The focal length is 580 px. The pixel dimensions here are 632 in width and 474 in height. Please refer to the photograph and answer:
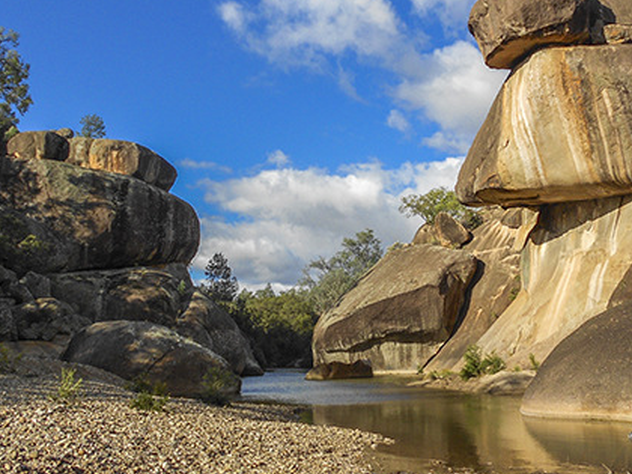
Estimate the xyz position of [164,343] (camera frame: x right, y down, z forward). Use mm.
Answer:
(-4917, 3481, 19790)

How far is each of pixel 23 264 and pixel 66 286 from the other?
2.84 meters

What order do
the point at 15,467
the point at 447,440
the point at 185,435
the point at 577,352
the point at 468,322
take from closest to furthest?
the point at 15,467 → the point at 185,435 → the point at 447,440 → the point at 577,352 → the point at 468,322

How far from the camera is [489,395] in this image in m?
20.2

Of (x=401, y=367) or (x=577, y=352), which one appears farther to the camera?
(x=401, y=367)

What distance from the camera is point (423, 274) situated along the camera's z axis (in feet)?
114

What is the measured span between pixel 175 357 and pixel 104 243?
1946 cm

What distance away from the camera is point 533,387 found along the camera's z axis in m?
14.2

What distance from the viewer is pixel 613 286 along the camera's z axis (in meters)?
21.9

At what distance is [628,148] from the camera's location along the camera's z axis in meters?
21.2

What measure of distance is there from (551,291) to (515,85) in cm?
924

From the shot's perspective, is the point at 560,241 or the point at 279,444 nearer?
the point at 279,444

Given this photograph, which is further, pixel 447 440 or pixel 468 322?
pixel 468 322

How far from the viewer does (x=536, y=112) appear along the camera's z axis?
22.5 m

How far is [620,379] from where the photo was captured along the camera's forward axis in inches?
474

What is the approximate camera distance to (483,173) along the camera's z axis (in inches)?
990

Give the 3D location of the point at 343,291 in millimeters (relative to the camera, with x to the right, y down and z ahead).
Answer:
(3471, 6541, 71189)

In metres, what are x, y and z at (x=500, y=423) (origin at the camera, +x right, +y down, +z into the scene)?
(4.16, 4.20, 13.06)

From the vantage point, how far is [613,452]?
29.7ft

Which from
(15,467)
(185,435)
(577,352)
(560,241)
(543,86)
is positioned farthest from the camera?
(560,241)

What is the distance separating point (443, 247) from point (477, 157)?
12563mm

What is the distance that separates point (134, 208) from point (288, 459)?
3190 centimetres

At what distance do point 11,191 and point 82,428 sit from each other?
31295 mm
